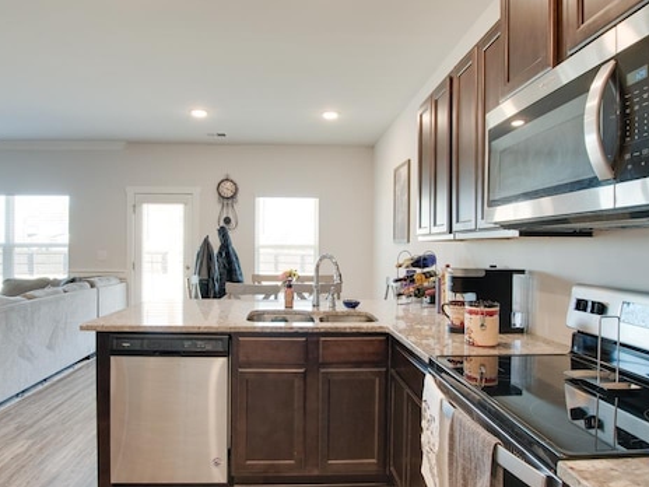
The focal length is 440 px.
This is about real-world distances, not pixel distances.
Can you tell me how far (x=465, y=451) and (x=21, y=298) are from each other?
3796 mm

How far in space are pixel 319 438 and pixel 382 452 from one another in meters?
0.33

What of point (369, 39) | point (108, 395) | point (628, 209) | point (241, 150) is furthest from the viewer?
point (241, 150)

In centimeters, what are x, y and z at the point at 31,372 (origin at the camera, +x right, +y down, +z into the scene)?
(-252, 111, 365)

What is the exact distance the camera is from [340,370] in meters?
2.21

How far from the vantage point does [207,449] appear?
85.6 inches

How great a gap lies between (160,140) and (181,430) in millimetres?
4502

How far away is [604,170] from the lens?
3.21 ft

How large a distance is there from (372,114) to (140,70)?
2265 millimetres

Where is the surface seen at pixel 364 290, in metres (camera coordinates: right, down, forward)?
(0.54, 0.65, 6.04)

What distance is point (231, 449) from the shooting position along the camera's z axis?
2193 mm

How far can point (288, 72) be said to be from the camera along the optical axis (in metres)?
3.48

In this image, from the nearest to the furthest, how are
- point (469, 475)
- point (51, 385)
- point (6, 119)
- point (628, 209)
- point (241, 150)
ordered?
point (628, 209) < point (469, 475) < point (51, 385) < point (6, 119) < point (241, 150)

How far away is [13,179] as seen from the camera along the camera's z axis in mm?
5765

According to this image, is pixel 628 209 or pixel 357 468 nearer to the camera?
pixel 628 209

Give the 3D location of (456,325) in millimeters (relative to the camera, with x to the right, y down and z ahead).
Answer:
(612, 382, 2061)

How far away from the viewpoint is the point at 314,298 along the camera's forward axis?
2.90m

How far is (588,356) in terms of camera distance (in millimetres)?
1538

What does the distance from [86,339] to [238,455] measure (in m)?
3.27

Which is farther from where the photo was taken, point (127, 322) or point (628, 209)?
point (127, 322)

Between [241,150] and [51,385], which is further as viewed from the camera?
[241,150]

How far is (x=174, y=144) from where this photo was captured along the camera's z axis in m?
5.89

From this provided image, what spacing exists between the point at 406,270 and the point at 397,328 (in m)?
1.50
